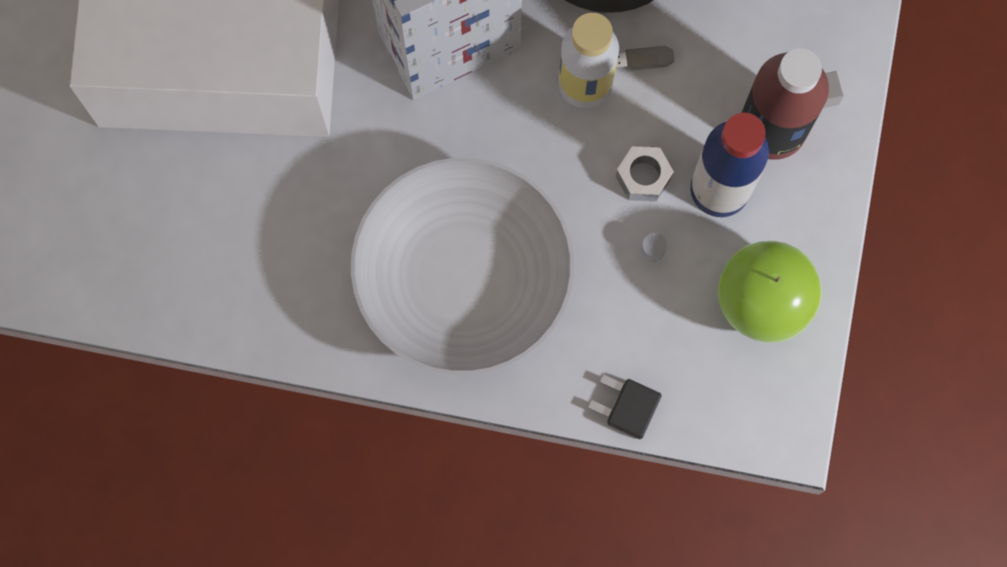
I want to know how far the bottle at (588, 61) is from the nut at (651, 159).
around 0.11 m
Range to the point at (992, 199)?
around 2.31 m
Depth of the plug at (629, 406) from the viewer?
around 1.35 m
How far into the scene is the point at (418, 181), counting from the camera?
around 1.37 m
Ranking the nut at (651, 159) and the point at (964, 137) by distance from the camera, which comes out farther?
the point at (964, 137)
